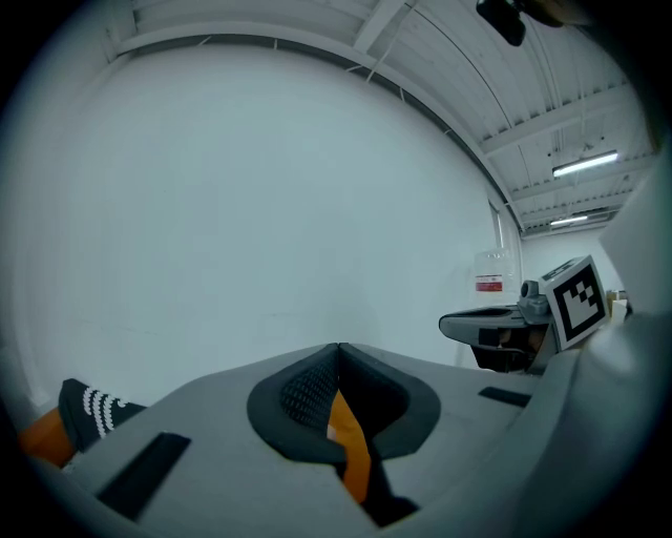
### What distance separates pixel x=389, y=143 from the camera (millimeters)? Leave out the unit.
800

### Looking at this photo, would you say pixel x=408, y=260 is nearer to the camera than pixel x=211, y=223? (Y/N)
N

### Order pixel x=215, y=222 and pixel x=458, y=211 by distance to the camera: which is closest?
pixel x=215, y=222

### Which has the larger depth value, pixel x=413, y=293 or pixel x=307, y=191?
pixel x=413, y=293

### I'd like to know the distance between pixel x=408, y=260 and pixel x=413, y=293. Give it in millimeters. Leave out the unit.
168

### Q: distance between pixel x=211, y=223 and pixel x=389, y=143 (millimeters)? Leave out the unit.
1013

